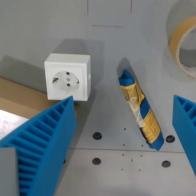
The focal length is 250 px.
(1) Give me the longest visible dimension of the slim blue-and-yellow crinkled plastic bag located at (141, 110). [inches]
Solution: 6.1 inches
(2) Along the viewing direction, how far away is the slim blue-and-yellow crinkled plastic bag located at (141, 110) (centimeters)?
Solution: 41.2 centimeters
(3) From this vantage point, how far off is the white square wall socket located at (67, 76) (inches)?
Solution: 15.0 inches
